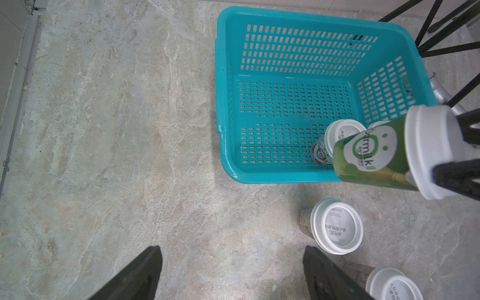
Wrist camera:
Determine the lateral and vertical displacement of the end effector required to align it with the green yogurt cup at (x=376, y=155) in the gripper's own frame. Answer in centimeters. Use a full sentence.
The alignment correction needed for the green yogurt cup at (x=376, y=155) in the gripper's own frame is 12.4 cm to the right and 2.3 cm up.
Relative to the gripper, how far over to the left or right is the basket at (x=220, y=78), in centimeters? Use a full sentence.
The lateral offset of the basket at (x=220, y=78) from the gripper fingertips is 1.8 cm to the left.
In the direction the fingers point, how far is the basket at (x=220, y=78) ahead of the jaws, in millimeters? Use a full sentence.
Ignoring sideways offset, the basket at (x=220, y=78) is ahead of the fingertips along the gripper's axis by 190 mm.
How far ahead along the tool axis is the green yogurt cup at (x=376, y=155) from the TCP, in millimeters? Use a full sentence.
Projected onto the approach axis, the distance from the fingertips to the green yogurt cup at (x=376, y=155) comes to 68 mm.
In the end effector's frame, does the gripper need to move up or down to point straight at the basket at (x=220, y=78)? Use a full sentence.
For pointing at the basket at (x=220, y=78), the required vertical shift in the gripper's own frame is up.
